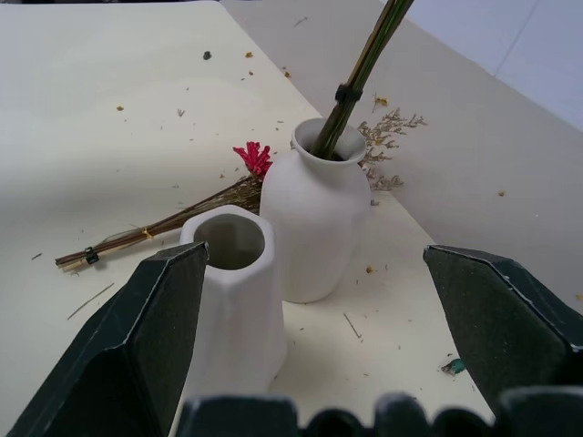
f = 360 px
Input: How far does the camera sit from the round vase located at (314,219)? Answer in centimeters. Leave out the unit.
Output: 22.5
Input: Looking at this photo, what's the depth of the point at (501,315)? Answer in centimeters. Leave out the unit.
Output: 7.0
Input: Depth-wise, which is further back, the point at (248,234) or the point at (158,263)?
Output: point at (248,234)
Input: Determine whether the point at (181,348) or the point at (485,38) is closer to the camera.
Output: point at (181,348)
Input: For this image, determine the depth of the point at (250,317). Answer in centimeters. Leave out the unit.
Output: 15.6
